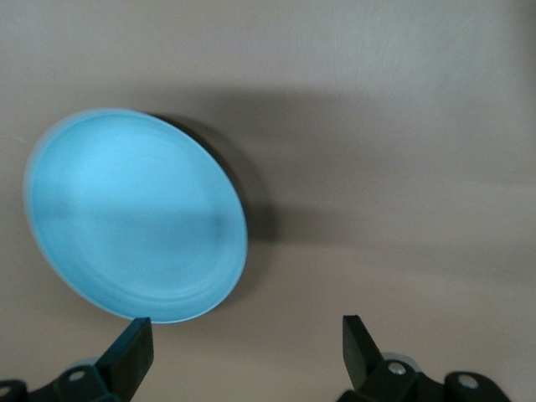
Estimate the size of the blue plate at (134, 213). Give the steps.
Physical size ≈ 21.1 cm
Edge pixels: (51, 131), (221, 301)
Size in pixels = √((221 - 51)² + (301 - 131)²) = 240 px
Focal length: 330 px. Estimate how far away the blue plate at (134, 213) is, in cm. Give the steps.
Depth = focal length × physical size / size in pixels = 330 × 21.1 / 240 = 29.0 cm
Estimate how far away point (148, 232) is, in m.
0.31
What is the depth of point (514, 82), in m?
0.23
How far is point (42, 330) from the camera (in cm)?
37.7
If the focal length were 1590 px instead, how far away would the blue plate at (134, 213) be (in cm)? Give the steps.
Depth = focal length × physical size / size in pixels = 1590 × 21.1 / 240 = 139.8 cm
